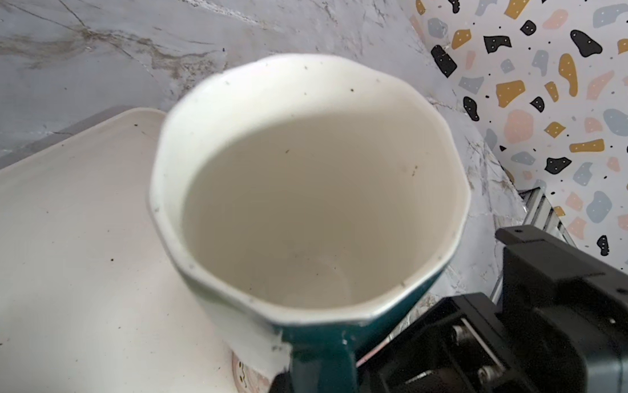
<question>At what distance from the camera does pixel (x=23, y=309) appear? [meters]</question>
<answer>about 0.276 meters</answer>
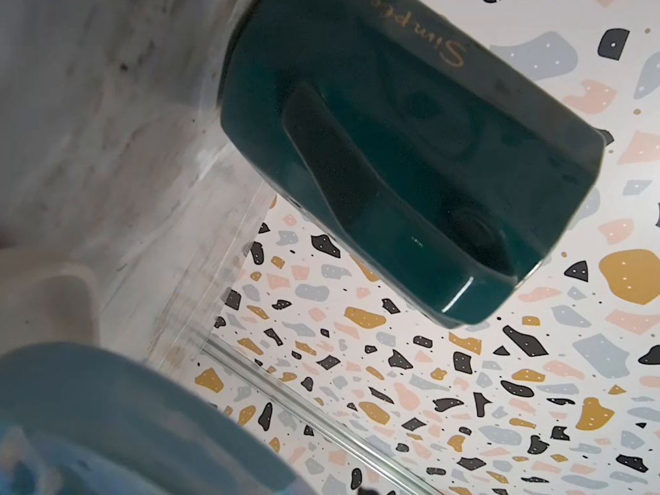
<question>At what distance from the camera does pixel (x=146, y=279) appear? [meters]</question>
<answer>about 0.208 meters</answer>
